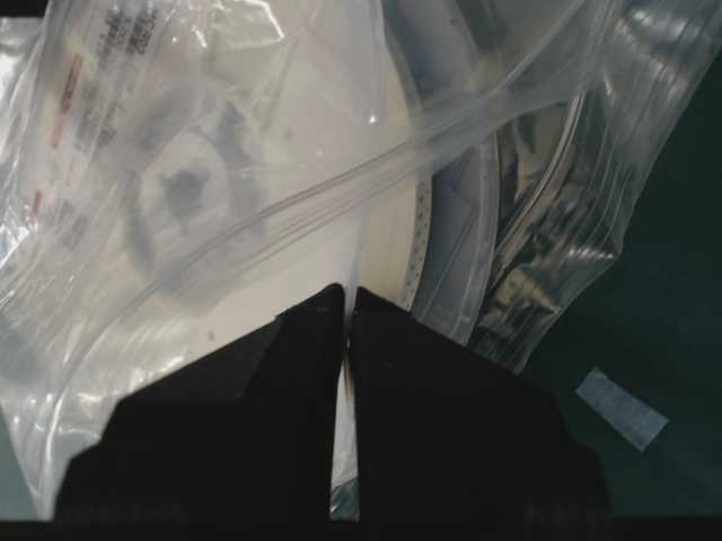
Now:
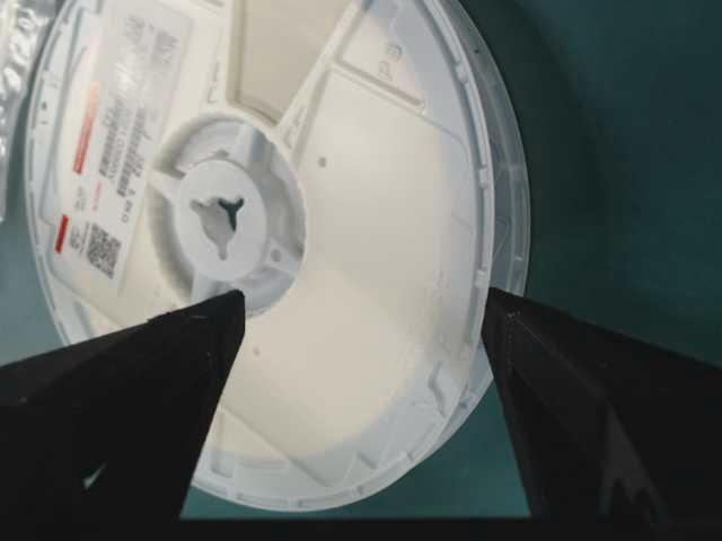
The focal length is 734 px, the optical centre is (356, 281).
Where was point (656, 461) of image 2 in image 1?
on the gripper
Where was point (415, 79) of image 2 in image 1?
out of view
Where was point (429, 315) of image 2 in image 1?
out of view
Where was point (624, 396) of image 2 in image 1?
on the gripper
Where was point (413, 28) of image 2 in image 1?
out of view
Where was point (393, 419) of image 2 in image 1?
out of view
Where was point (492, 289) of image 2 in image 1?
on the gripper
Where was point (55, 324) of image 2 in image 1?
out of view
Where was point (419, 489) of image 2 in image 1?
out of view
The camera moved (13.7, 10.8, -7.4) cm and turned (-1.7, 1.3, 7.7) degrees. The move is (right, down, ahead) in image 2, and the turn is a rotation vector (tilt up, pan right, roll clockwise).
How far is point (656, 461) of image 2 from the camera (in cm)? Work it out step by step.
Same point in image 1: it moves with the camera, so can't triangulate
Estimated depth: about 7.6 cm
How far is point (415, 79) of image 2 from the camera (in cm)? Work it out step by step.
Same point in image 1: out of view, so can't triangulate
Estimated depth: about 17.8 cm
